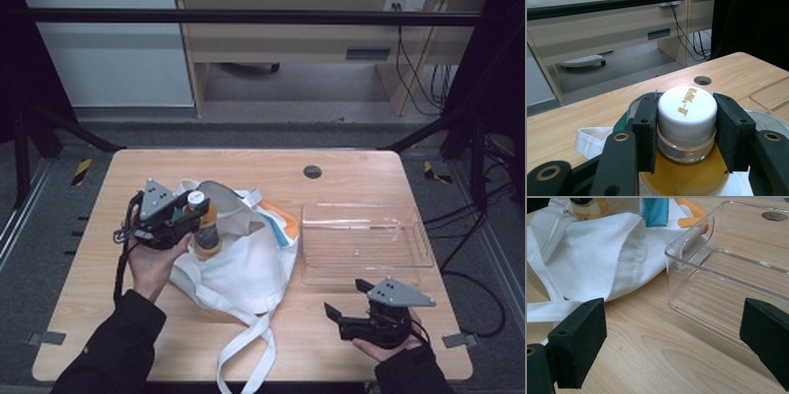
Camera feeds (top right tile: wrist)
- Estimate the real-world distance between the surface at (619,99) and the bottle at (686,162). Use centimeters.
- roughly 38.1 cm
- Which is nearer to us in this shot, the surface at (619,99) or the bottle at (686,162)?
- the bottle at (686,162)
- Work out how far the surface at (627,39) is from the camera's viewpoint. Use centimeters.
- roughly 143.3 cm
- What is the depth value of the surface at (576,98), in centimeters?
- roughly 149.0 cm
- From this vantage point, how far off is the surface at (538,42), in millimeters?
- roughly 1177 mm
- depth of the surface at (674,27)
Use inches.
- roughly 61.3 in
